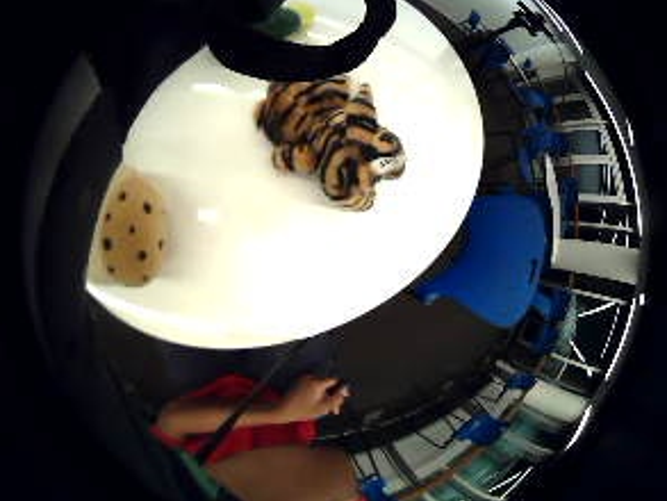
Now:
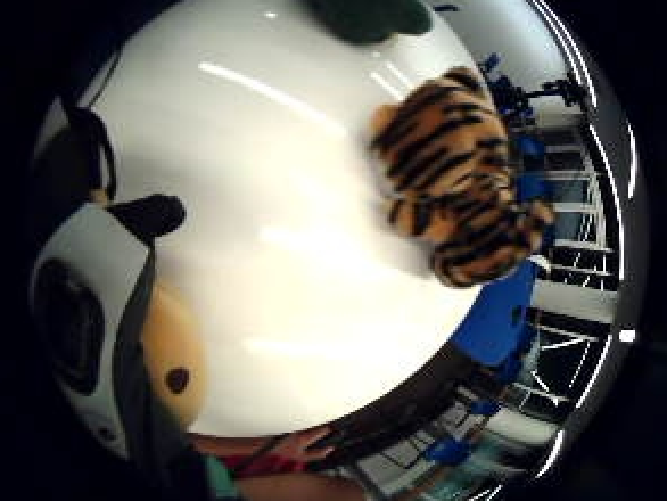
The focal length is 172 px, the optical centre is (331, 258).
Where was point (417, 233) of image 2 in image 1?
[291, 168]
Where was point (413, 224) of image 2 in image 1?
[285, 163]
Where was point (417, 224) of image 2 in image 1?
[287, 162]
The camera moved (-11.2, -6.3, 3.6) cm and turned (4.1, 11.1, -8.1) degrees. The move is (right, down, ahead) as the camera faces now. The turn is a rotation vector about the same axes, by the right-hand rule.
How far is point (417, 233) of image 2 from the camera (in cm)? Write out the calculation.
Match in image 1: (291, 168)
Lens distortion: too large to triangulate
Depth by eye ≈ 10.2 cm
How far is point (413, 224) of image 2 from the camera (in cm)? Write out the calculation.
Match in image 1: (285, 163)
Lens distortion: too large to triangulate
Depth by eye ≈ 9.9 cm
